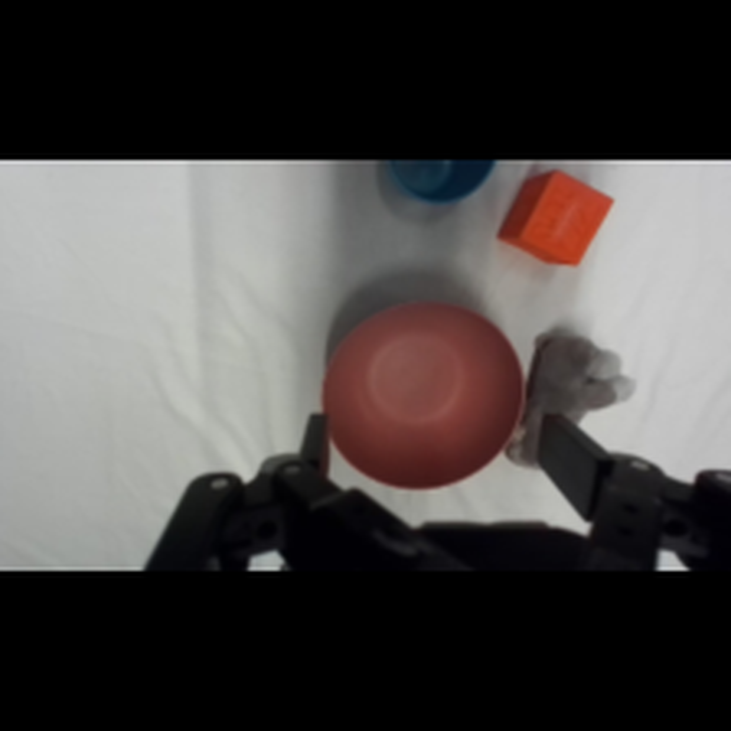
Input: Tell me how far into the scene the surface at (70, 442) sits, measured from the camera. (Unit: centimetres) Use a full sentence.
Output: From where the picture was taken, the surface at (70, 442) is about 42 cm away.
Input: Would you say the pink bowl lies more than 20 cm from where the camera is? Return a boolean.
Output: True
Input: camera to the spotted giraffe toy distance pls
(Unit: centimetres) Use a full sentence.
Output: I don't see any spotted giraffe toy in this image.
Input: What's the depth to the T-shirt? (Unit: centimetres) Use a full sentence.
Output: This photo doesn't show any T-shirt.
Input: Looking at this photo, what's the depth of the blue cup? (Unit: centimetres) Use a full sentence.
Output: The depth of the blue cup is 35 cm.
